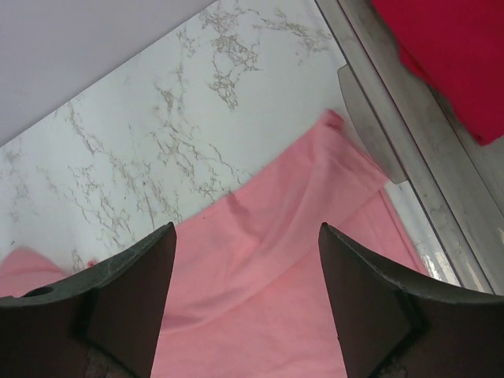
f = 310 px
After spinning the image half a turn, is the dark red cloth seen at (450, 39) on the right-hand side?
no
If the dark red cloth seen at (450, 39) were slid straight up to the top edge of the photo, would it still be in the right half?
yes
